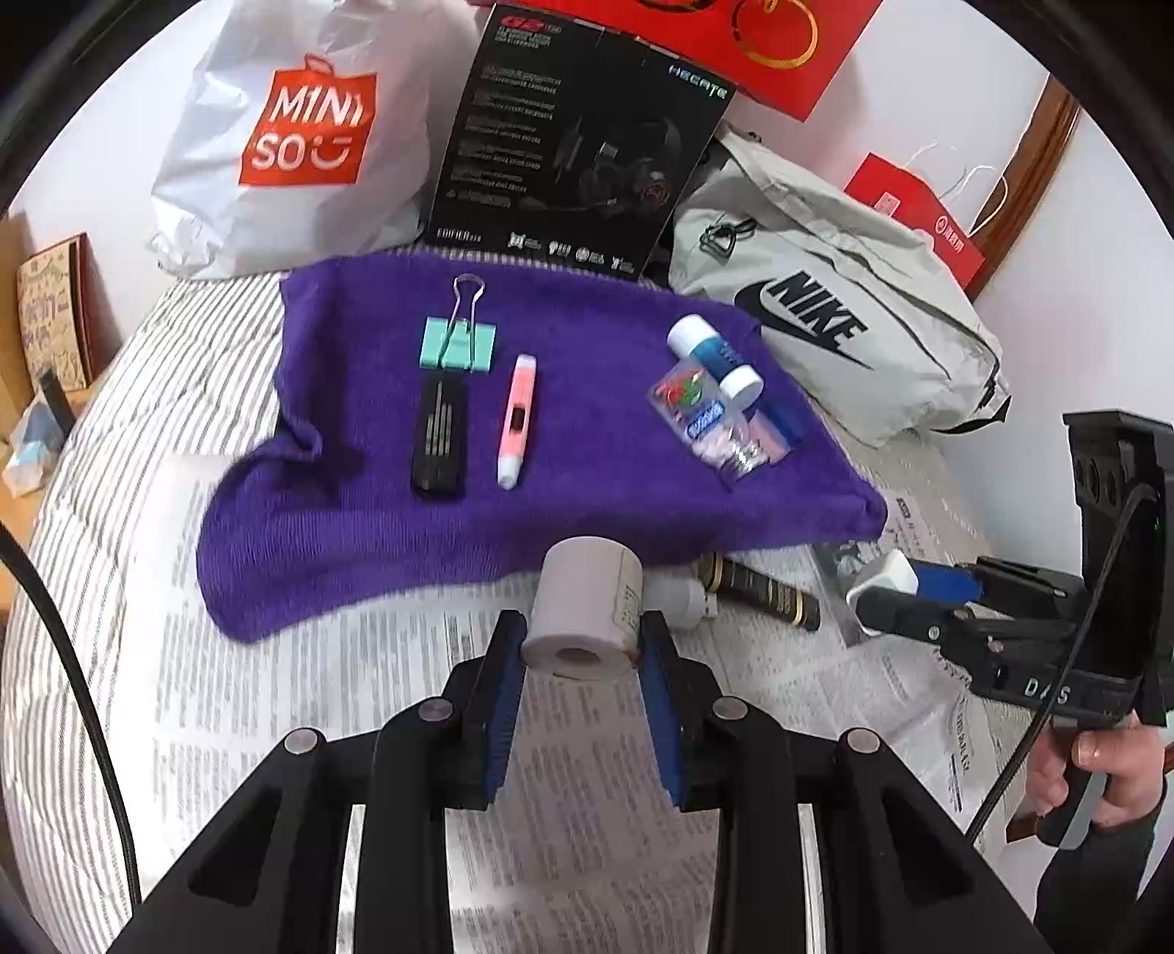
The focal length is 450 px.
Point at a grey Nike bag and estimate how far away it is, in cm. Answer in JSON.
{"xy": [862, 312], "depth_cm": 32.0}
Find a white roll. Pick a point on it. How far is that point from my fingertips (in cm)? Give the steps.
Where the fingertips would meet: at (579, 627), depth ≈ 13.1 cm
White roll: at (585, 621), depth ≈ 10.2 cm
Forward = object depth - fingertip depth = 10.2 - 13.1 = -2.9 cm
Right of the fingertips ≈ 0.1 cm
Down from the fingertips ≈ -0.9 cm
Straight-line distance = sqrt(forward^2 + right^2 + down^2) = sqrt((-2.9)^2 + 0.1^2 + (-0.9)^2) = 3.0 cm
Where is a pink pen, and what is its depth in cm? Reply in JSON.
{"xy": [511, 452], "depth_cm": 20.4}
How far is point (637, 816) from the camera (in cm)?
14.0
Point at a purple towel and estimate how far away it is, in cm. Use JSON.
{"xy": [315, 521], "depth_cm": 13.1}
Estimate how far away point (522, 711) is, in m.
0.157
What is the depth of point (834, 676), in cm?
21.1
